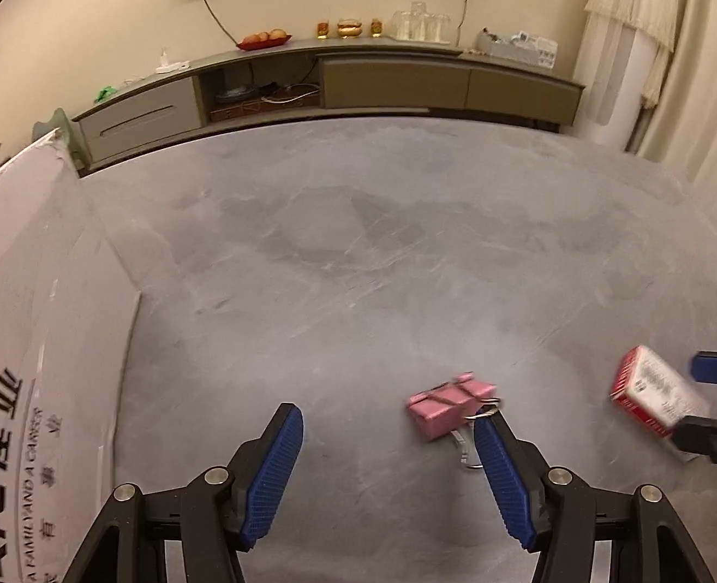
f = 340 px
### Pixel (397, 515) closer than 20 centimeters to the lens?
yes

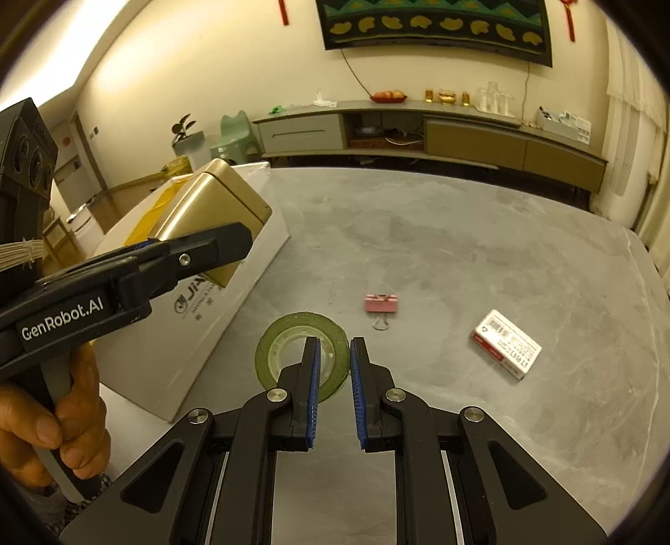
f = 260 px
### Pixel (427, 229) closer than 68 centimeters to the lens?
yes

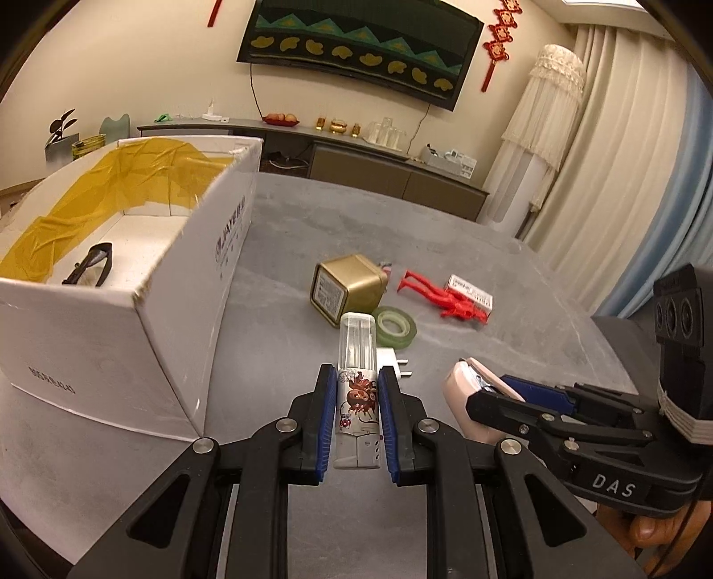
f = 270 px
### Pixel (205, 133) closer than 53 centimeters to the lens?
no

